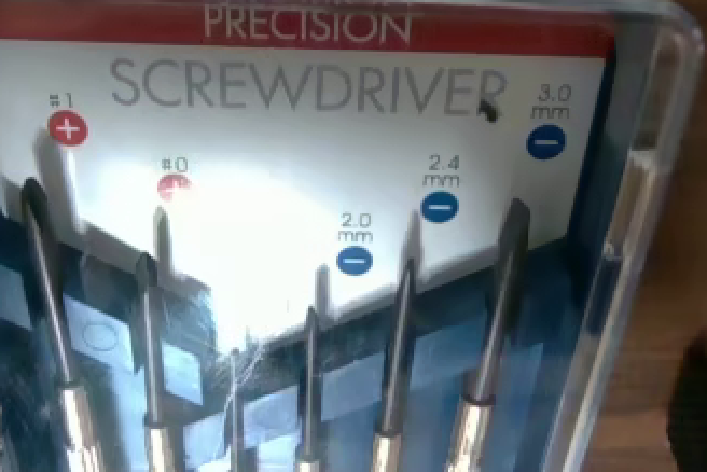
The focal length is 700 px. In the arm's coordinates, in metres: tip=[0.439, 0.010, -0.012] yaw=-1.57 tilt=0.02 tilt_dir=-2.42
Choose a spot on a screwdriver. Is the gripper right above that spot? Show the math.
Screwdriver: at (514, 244)
Spot straight below the gripper: (330, 415)
Error right in the picture ~ 0.020 m
Error up in the picture ~ 0.029 m
Picture right, in the arm's axes = (cos(yaw), sin(yaw)) = (cos(-1.57), sin(-1.57)) = (0.001, -1.000)
Picture up, in the arm's axes = (-sin(yaw), cos(yaw)) = (1.000, 0.001)
Move = error right * picture right + error up * picture up = 0.020 * (0.001, -1.000) + 0.029 * (1.000, 0.001) = (0.029, -0.020) m
Goal = tip + move = (0.439, 0.010) + (0.029, -0.020) = (0.468, -0.010) m
Length of the move = sqrt(0.029**2 + (-0.020)**2) = 0.035 m
Lined up (within 0.02 m)? 0.035 >= 0.02, so no
